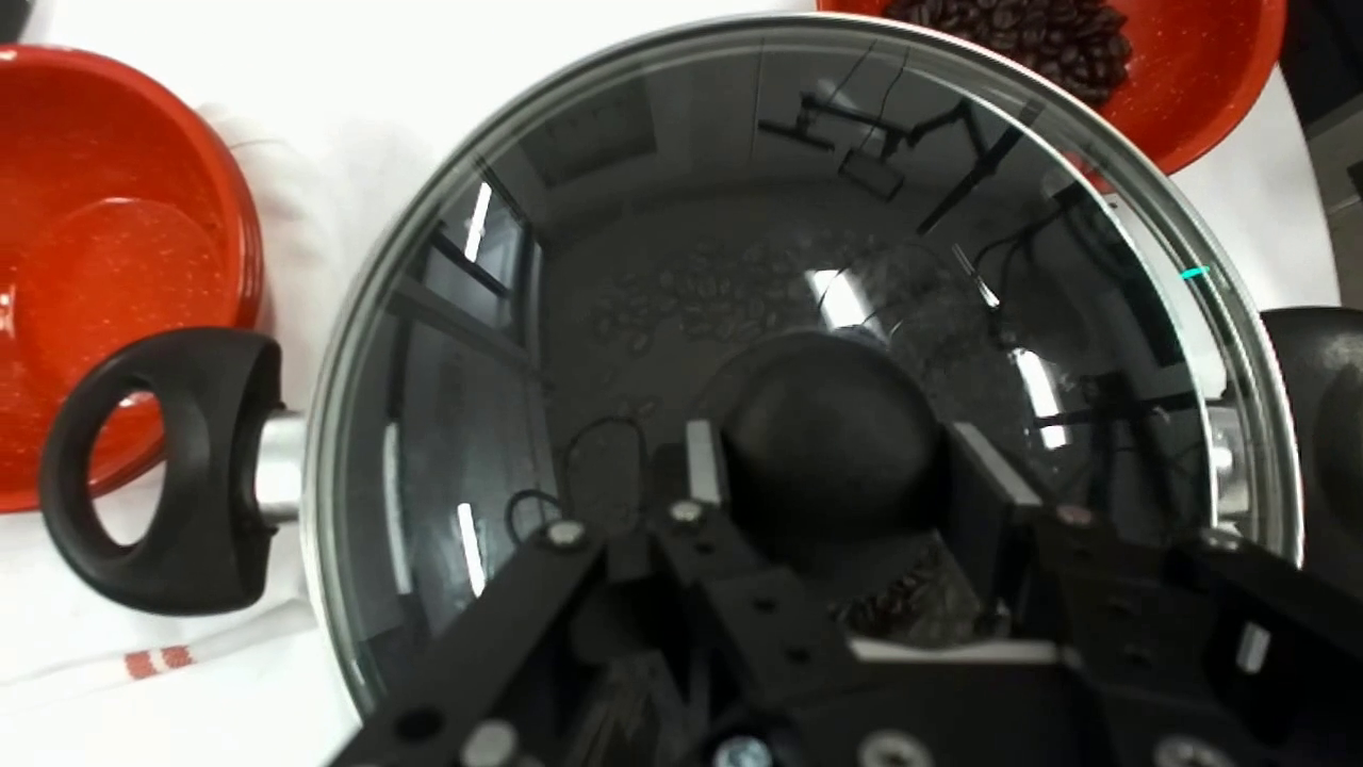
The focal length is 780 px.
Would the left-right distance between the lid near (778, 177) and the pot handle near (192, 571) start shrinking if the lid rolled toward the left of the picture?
yes

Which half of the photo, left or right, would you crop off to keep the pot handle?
right

